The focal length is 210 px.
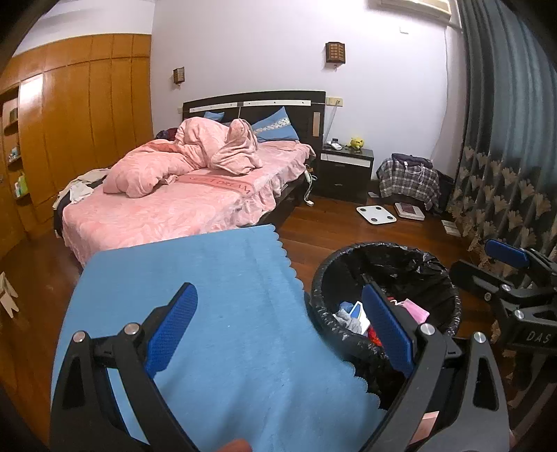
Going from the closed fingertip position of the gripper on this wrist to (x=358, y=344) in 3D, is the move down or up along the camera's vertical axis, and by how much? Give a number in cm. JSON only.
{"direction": "down", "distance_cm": 14.3}

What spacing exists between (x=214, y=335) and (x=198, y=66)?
10.143 feet

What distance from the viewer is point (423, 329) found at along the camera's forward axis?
0.066 m

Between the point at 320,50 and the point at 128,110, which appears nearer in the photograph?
the point at 320,50

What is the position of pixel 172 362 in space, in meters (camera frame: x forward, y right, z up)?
(0.265, -0.176, -0.218)

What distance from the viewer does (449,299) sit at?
33.5 centimetres

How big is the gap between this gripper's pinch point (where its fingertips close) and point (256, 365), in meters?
0.232

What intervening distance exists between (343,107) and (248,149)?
1268 millimetres

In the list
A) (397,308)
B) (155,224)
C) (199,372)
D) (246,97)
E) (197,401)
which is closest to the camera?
(397,308)

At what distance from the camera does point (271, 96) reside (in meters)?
1.996

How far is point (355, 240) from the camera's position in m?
1.434

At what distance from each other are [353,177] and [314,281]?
1605mm

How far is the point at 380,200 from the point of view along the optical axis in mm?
1951

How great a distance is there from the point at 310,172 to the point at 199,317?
1754mm

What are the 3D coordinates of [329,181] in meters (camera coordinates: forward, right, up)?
(1.908, 0.453, 0.437)

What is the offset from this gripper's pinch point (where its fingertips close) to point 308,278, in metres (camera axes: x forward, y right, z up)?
(1.008, 0.154, -0.235)

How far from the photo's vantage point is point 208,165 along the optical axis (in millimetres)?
1283

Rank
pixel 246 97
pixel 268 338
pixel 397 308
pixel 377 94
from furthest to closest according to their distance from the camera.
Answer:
pixel 246 97 > pixel 377 94 > pixel 268 338 > pixel 397 308

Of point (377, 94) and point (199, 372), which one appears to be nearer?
point (199, 372)

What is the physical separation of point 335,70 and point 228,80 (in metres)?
1.269

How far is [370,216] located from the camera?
1.677 m

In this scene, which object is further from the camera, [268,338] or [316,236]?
[316,236]

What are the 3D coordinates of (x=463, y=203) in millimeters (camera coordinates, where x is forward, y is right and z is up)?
(1356, 1614, 224)

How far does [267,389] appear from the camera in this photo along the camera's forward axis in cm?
24.4

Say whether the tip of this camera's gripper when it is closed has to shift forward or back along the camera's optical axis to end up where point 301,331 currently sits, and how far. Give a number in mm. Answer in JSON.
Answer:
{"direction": "forward", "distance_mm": 206}

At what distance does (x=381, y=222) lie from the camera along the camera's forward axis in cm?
160.7

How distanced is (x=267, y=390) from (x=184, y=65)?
343.2 centimetres
